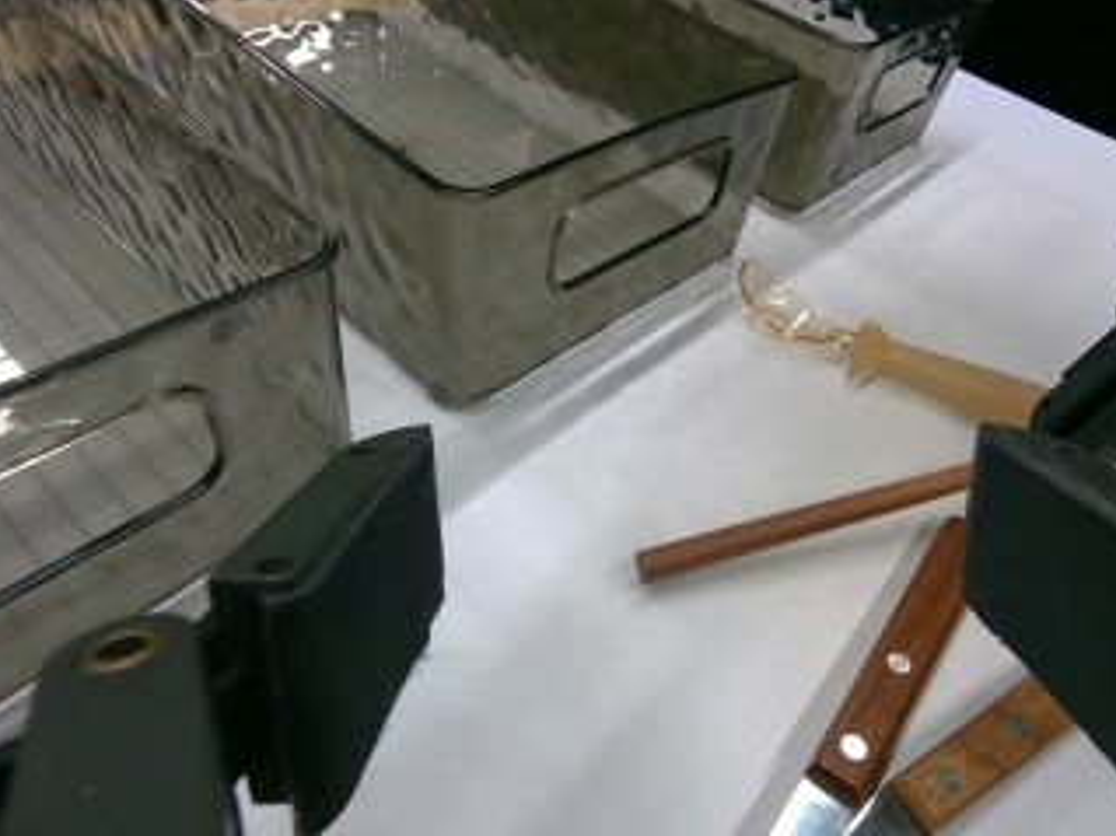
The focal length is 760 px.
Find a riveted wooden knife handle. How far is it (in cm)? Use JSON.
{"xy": [858, 746], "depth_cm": 16.9}
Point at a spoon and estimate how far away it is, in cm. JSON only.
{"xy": [981, 390], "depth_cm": 26.5}
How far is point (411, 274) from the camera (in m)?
0.204
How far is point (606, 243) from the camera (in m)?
0.298
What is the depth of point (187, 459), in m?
0.197
